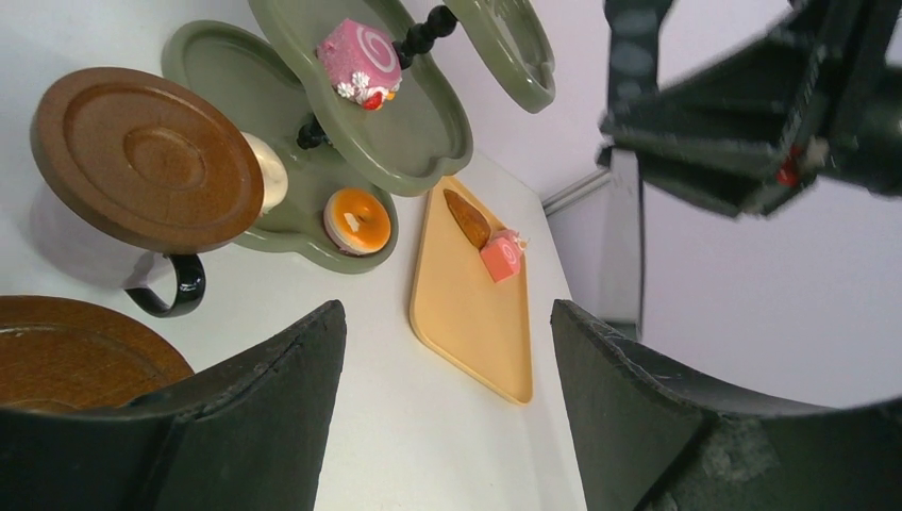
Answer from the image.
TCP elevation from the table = 0.23 metres
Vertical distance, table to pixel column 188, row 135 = 0.10 metres
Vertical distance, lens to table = 0.31 metres
